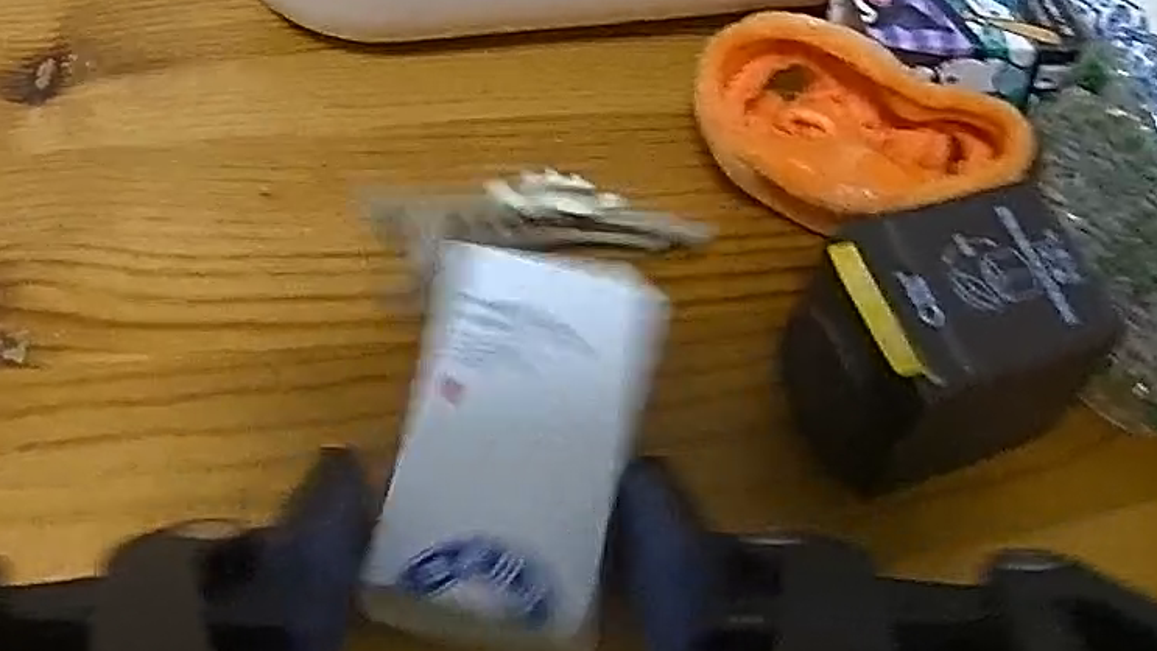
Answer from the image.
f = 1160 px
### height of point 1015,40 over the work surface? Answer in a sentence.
Point 1015,40 is 0.024m above the work surface.

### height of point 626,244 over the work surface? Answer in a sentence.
Point 626,244 is 0.000m above the work surface.

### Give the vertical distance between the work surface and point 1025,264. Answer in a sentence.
Relative to the work surface, the height of point 1025,264 is 0.032m.

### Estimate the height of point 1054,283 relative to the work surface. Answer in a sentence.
Measured up from the work surface, point 1054,283 is at 0.031m.

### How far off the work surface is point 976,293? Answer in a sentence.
Point 976,293 is 0.032m above the work surface.

